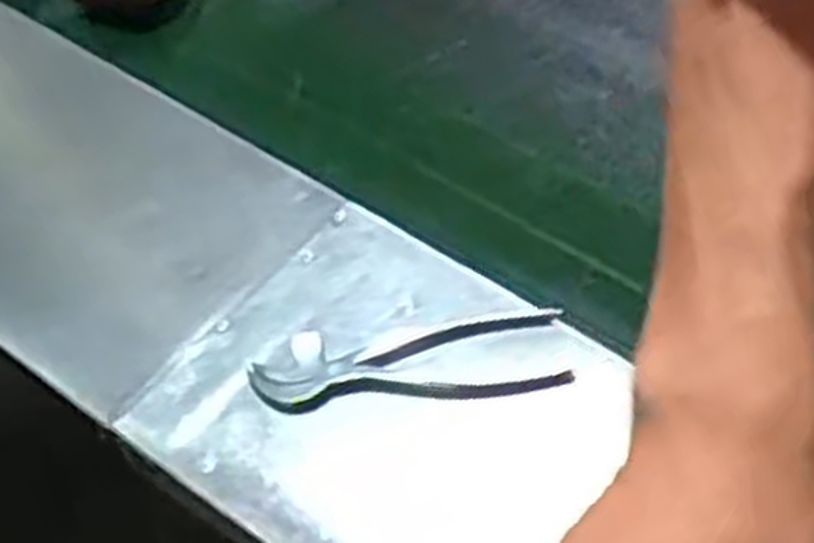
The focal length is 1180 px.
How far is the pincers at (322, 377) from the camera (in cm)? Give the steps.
Endpoints: (260, 400), (569, 369)
Actual span ≈ 19.3 cm
Span in the image = √((569 - 260)² + (400 - 369)²) = 311 px
Distance from the camera = focal length × actual span / span in the image = 1180 × 19.3 / 311 = 73.2 cm
